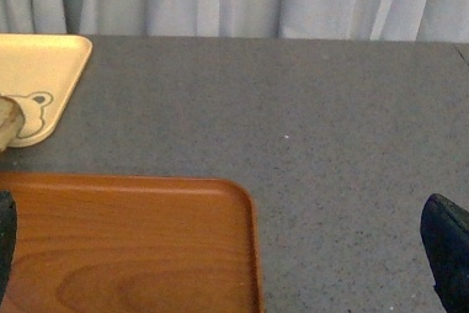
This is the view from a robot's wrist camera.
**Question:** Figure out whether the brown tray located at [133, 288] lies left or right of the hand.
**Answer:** Confirmed: left.

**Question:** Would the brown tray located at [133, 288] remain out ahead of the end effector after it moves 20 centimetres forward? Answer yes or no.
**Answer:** No.

